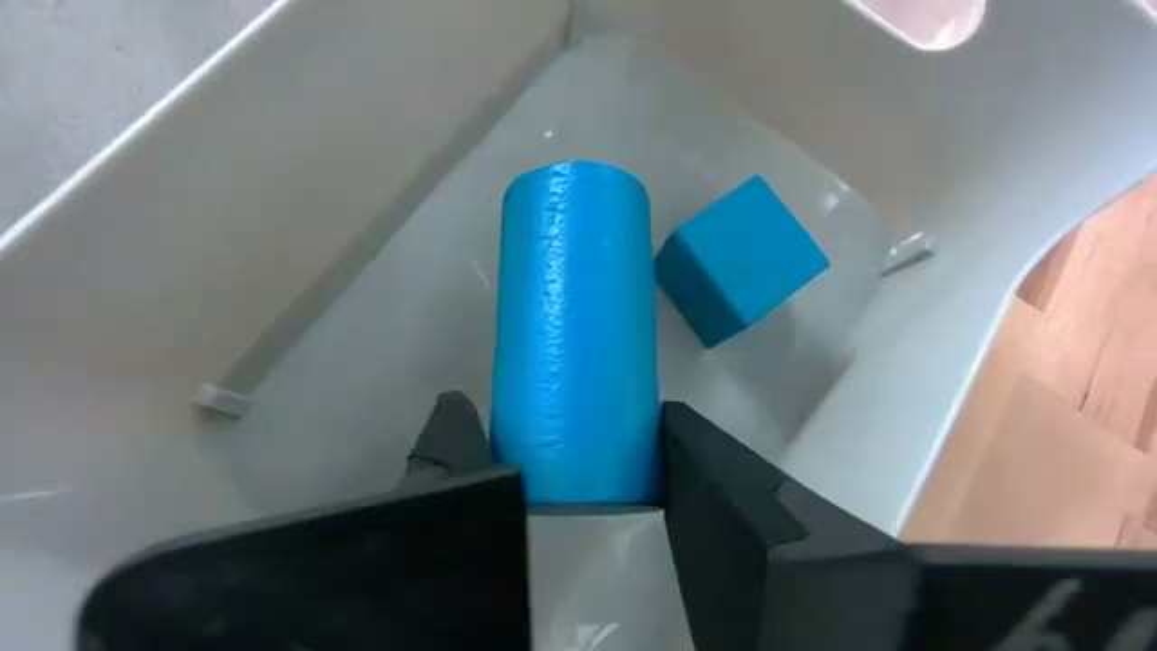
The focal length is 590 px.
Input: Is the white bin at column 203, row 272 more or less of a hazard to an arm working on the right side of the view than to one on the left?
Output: Less
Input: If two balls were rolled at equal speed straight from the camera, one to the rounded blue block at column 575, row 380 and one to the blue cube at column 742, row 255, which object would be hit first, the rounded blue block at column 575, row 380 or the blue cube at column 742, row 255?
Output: The rounded blue block
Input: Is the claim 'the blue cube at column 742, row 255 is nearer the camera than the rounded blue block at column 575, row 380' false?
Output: Yes
